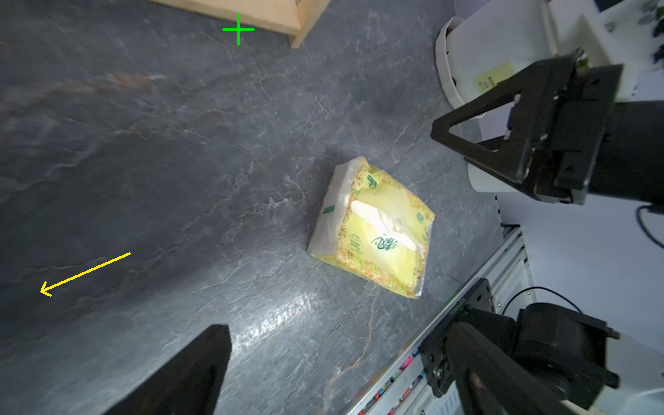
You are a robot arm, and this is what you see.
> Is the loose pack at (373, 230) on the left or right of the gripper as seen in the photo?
right
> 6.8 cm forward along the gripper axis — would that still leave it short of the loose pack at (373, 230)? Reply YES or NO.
YES
